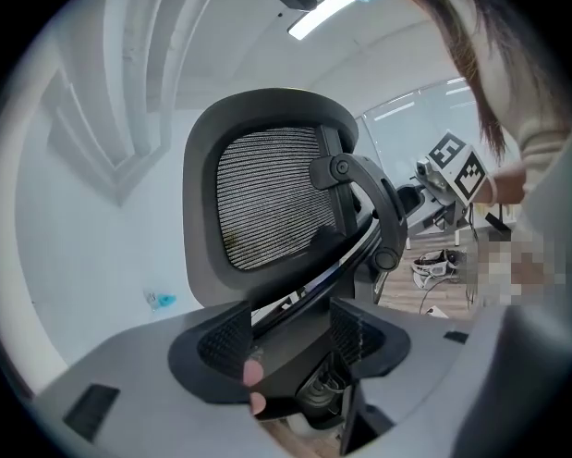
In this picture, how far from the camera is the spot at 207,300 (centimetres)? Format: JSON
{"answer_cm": 10}
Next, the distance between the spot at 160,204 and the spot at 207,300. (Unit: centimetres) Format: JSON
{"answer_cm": 127}
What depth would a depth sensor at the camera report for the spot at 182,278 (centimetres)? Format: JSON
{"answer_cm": 95}
